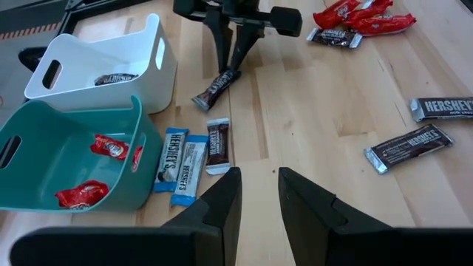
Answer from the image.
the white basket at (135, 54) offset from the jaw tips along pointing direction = 351 millimeters.
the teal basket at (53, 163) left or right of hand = Left.
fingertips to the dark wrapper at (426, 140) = 244 millimeters.
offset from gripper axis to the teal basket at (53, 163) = Left 291 millimeters, down 107 millimeters.
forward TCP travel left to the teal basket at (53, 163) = 225 millimeters.
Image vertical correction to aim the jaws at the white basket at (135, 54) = Up.
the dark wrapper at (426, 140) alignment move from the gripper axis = Right 193 millimeters, down 37 millimeters.
